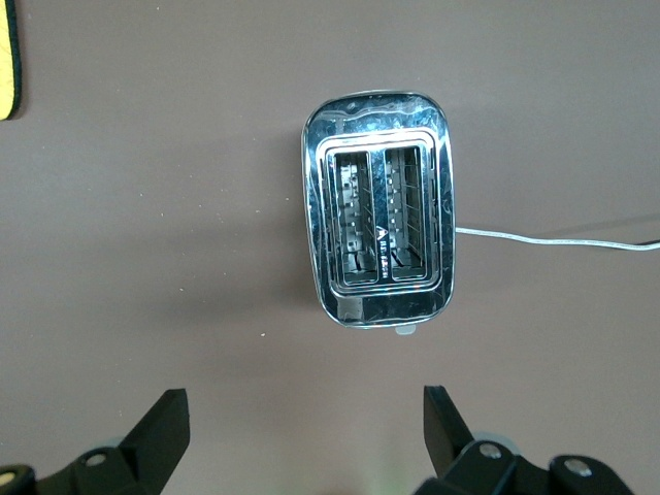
Which is nearest the camera out of the toaster at [378, 206] and the spot at pixel [227, 183]?
The toaster at [378, 206]
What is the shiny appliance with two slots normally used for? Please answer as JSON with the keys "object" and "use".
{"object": "toaster", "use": "toasting slices of bread"}
How far does the spot at pixel [209, 203] lie from the point of view of this shot?
23.2in
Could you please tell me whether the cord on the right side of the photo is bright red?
The cord on the right is actually white or pale grey, not bright red.
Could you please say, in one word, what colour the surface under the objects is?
Grey
